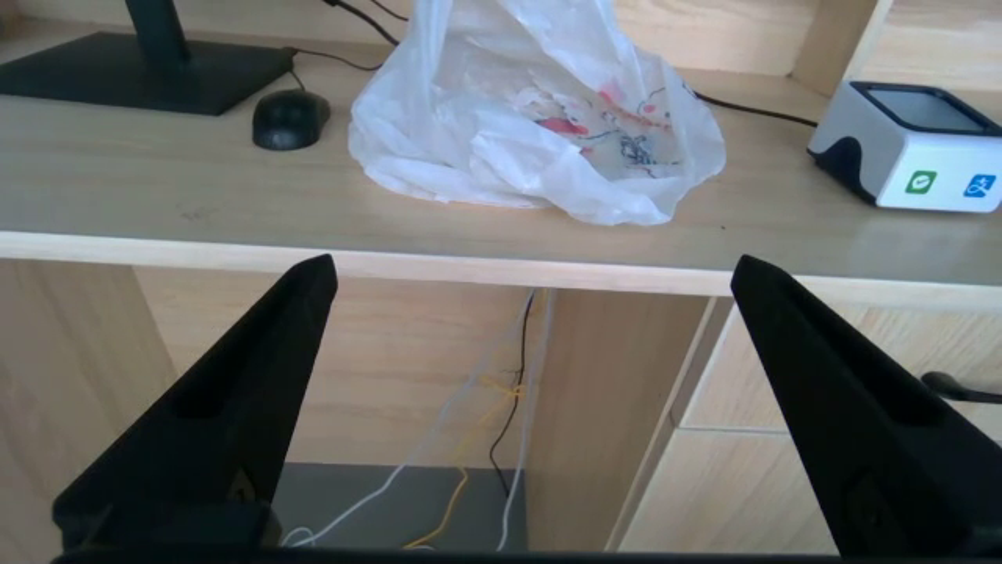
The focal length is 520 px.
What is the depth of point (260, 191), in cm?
35.5
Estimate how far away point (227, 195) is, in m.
0.349
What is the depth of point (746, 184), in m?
0.429
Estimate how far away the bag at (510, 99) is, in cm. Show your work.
Actual size ≈ 29.4 cm
Edges: (372, 79), (718, 129)
Apparent size = √((718 − 372)² + (129 − 79)²) = 350 px
Distance from the camera = focal length × actual size / apparent size = 520 × 29.4 / 350 = 43.7 cm
